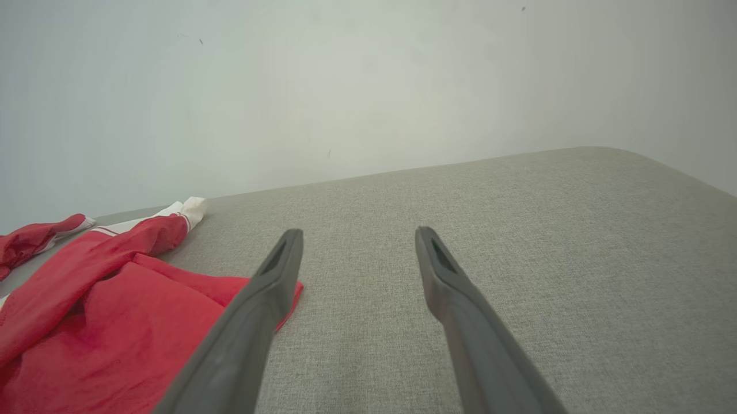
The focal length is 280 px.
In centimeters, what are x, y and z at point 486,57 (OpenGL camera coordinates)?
(20.8, 30.9, -49.7)

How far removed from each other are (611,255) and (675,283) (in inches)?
1.64

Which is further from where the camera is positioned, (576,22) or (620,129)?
(620,129)

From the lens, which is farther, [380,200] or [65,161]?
[65,161]

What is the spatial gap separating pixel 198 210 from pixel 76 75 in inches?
19.49

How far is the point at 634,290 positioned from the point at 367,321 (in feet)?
0.61

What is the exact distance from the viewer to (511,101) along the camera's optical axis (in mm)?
531

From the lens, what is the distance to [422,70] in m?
0.51

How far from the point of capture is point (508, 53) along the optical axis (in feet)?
1.62

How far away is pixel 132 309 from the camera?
0.658ft

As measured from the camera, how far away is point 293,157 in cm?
60.8

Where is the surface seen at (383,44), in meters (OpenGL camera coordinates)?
(0.023, 0.330, -0.496)

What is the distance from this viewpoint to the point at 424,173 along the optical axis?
41.3 centimetres

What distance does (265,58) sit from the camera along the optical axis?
514mm

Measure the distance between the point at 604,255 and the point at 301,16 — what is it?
563 millimetres

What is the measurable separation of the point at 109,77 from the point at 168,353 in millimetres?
654

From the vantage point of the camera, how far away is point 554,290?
0.653 ft

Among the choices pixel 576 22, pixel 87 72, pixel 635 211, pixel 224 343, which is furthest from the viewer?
pixel 87 72

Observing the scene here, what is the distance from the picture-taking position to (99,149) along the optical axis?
0.61m

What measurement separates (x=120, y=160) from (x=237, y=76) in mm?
361

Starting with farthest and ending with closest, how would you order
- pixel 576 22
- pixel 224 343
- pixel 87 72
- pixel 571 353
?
pixel 87 72, pixel 576 22, pixel 571 353, pixel 224 343

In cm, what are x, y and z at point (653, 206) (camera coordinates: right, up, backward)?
(27.4, 2.2, -26.1)

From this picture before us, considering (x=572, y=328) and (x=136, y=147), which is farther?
(x=136, y=147)
